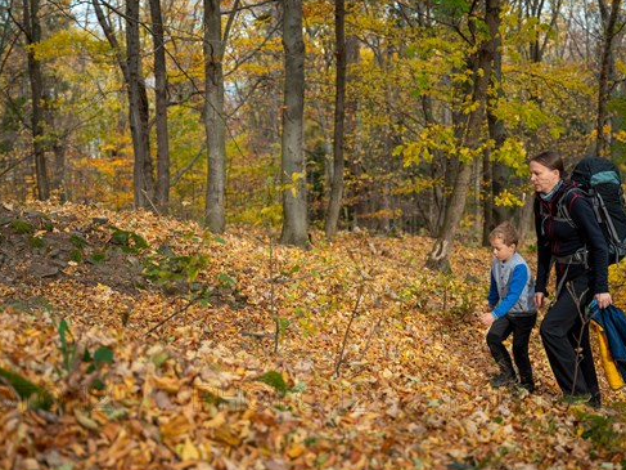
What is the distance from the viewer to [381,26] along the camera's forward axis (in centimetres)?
1361

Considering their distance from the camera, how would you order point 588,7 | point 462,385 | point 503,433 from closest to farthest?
point 503,433 < point 462,385 < point 588,7

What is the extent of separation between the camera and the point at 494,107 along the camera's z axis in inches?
405

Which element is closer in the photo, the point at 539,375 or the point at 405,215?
the point at 539,375

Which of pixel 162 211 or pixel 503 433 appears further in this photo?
pixel 162 211

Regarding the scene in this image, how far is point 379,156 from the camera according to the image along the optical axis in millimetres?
21818

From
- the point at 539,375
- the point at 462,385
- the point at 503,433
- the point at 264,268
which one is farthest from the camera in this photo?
the point at 264,268

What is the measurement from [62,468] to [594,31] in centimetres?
2848

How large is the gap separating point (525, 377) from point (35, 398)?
13.6 feet

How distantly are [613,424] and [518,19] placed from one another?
6711 millimetres

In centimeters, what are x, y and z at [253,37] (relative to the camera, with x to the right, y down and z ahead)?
(-144, -480, 1430)

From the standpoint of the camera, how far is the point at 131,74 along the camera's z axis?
11522 mm

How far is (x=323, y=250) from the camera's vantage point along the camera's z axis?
10.6 m

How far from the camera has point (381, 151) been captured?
21.7 metres

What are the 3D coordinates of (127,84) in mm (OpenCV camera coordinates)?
(-4113, -3344, 13072)

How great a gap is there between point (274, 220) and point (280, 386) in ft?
41.3

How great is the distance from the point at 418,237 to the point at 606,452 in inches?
505

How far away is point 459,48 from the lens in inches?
402

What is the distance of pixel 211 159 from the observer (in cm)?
1019

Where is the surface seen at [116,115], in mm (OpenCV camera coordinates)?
(-7289, -4434, 21818)

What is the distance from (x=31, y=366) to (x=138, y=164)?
951 centimetres

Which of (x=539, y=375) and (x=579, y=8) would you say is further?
(x=579, y=8)

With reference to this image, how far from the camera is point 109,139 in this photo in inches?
774
